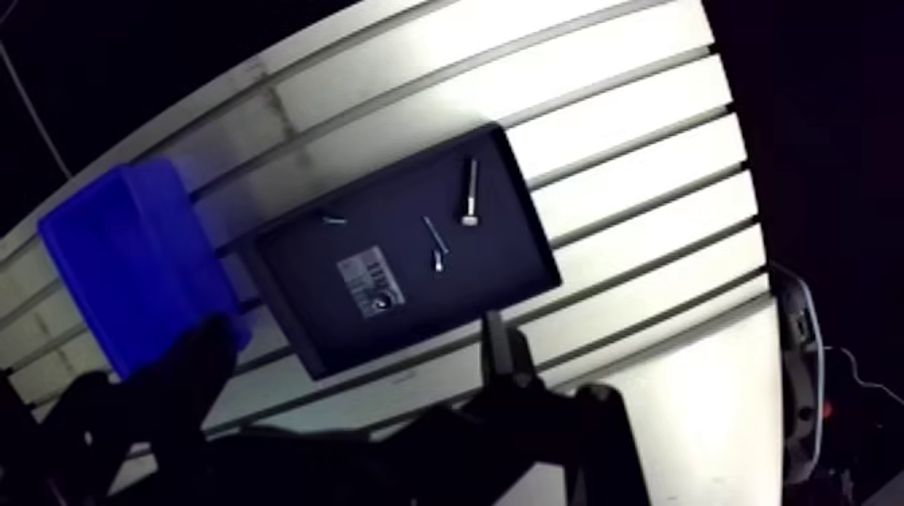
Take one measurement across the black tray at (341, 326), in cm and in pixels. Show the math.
Physical size ≈ 20.8 cm
Edge pixels: (271, 307), (532, 201)
Size in pixels = sqrt((532 - 271)^2 + (307 - 201)^2) = 282 px
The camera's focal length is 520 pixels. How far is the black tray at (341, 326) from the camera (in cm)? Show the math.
Distance from the camera = focal length * physical size / size in pixels = 520 * 20.8 / 282 = 38.4 cm
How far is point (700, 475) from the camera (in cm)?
47.0
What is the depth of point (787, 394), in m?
0.444
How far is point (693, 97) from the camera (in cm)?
35.2
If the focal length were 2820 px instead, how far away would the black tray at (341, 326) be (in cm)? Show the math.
Distance from the camera = focal length * physical size / size in pixels = 2820 * 20.8 / 282 = 208.0 cm
